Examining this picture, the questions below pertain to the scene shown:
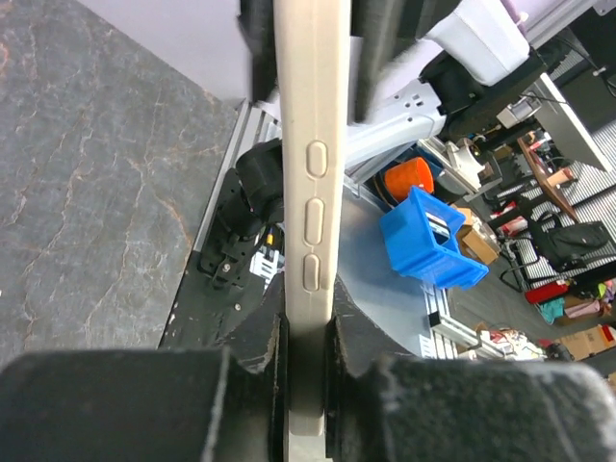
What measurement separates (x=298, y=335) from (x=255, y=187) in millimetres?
368

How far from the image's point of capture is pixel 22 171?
0.396 metres

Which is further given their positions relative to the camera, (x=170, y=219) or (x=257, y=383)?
(x=170, y=219)

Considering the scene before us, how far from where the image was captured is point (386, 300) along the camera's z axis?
0.710 m

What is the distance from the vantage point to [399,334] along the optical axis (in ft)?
2.247

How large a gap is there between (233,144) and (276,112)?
0.546 ft

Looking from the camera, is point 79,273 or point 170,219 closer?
point 79,273

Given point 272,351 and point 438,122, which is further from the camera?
point 438,122

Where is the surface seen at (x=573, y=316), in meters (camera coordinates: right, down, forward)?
(2.628, 0.847, 3.778)

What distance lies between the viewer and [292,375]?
4.03 inches

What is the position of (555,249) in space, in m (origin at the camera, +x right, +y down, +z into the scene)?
(2.283, 0.163, 3.522)

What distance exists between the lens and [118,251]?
16.61 inches

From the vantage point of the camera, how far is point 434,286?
0.860 metres

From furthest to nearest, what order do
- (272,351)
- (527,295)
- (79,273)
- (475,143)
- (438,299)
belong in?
(527,295) → (475,143) → (438,299) → (79,273) → (272,351)

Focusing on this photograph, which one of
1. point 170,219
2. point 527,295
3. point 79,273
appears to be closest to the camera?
point 79,273

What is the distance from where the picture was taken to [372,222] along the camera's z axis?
82.2cm

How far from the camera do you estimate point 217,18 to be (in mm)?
623

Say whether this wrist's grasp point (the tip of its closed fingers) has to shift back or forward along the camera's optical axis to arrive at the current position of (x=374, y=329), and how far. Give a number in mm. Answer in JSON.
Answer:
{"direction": "back", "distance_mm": 58}

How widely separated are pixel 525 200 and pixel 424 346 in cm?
375.2

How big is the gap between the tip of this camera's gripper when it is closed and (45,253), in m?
0.346

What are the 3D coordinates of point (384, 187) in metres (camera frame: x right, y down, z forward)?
(0.163, -0.104, 0.868)

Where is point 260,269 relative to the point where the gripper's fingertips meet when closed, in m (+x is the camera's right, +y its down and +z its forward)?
(-0.075, 0.034, 0.398)

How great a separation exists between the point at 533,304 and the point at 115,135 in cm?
443.1

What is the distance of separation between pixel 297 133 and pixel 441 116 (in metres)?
0.412

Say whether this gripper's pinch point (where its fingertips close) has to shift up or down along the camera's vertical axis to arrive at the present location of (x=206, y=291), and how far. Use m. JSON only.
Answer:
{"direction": "down", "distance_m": 0.054}

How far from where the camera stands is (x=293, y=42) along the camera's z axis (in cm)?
6.7

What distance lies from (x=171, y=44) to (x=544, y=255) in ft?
12.804
